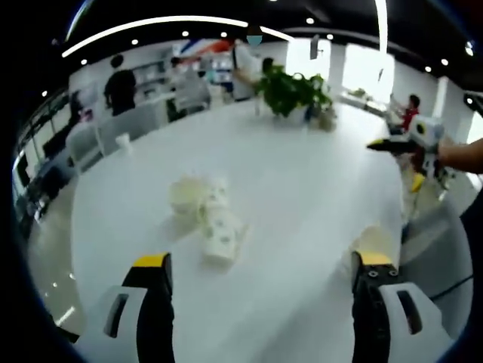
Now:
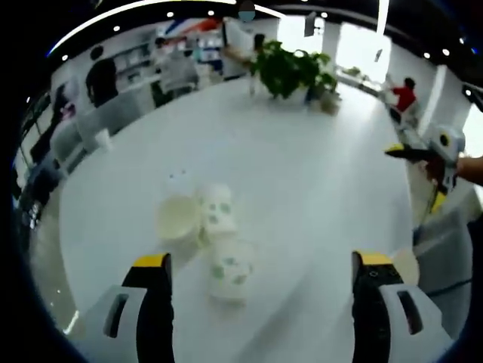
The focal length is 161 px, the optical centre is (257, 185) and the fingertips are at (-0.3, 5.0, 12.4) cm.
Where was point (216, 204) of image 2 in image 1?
[217, 188]
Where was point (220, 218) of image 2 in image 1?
[219, 198]
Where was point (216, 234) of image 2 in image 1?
[214, 209]
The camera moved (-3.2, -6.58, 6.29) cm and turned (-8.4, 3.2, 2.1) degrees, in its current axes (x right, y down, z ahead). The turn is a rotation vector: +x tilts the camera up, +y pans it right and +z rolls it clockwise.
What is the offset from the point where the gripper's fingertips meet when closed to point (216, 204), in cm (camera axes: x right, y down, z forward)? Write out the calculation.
In image 1: (217, 188)
Lens distortion: small
With the camera's turn undone = (217, 188) rotated by (8.4, -3.2, -2.1) degrees = (207, 166)
Disparity in y = 166 - 204 = -38 px
Pixels from centre = 166 - 185 = -19 px
Depth = (focal length × move down - pixels from centre × move ahead) / disparity = (161 × (-6.58) - (-19) × 6.29) / (-38) = (-1059.38 - (-119.51)) / (-38) = -939.87 / (-38) = 24.7 cm
Right of the camera = (x - centre x) × depth / focal length = (216 - 257) × 24.7 / 161 = -6.3 cm
Down from the camera = (y - centre y) × depth / focal length = (204 - 185) × 24.7 / 161 = 2.9 cm
Offset = (right, down, depth) - fingertips = (-6.3, 2.9, 24.7) - (-0.3, 5.0, 12.4) = (-6.0, -2.1, 12.3) cm
Would the fingertips close on that exact spot? no
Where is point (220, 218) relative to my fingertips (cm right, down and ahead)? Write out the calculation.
In image 1: (219, 198)
Lens distortion: small
With the camera's turn undone = (219, 198) rotated by (8.4, -3.2, -2.1) degrees = (210, 176)
Disparity in y = 176 - 218 = -42 px
Pixels from centre = 176 - 185 = -9 px
Depth = (focal length × move down - pixels from centre × move ahead) / disparity = (161 × (-6.58) - (-9) × 6.29) / (-42) = (-1059.38 - (-56.61)) / (-42) = -1002.77 / (-42) = 23.9 cm
Right of the camera ≈ -5.7 cm
Down from the camera ≈ 5.1 cm
Offset = (right, down, depth) - fingertips = (-5.7, 5.1, 23.9) - (-0.3, 5.0, 12.4) = (-5.4, 0.1, 11.5) cm
Would the fingertips close on that exact spot? no
